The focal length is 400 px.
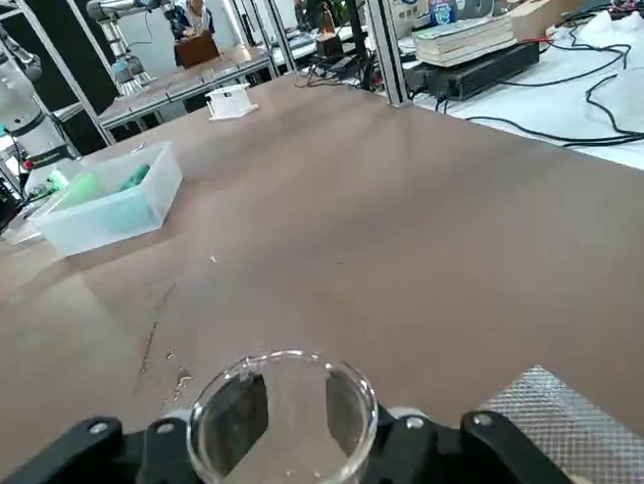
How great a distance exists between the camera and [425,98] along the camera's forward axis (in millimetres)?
991

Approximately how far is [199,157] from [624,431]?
1206mm

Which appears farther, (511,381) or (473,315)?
(473,315)

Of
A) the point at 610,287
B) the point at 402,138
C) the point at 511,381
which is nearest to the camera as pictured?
the point at 511,381

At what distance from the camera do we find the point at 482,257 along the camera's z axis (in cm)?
44.8

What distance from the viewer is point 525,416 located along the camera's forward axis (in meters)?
0.172

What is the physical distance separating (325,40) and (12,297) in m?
1.479

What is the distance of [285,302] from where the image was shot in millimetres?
495

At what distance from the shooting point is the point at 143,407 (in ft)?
1.382

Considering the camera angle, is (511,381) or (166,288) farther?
(166,288)

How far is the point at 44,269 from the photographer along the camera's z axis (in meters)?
0.843

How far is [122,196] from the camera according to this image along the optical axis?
0.763 metres

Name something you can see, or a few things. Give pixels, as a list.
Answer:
- clear beaker (286, 376)

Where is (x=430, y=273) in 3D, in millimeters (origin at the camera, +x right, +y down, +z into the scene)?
(124, 36, 454)

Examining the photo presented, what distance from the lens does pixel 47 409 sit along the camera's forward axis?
0.466 meters

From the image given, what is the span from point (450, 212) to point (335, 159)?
360 millimetres

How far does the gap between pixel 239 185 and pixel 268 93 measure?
96.6 cm

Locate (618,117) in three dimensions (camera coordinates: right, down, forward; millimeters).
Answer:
(463, -194, 611)
